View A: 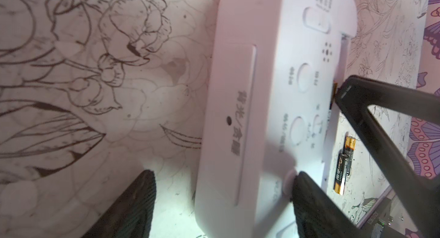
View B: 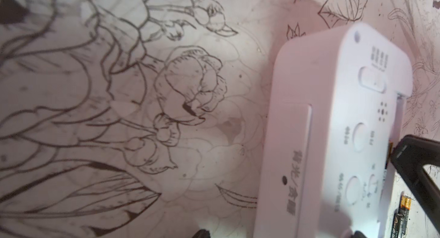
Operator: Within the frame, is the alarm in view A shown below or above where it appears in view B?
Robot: Above
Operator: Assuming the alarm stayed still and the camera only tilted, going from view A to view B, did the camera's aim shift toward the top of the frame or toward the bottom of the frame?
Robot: Toward the top of the frame
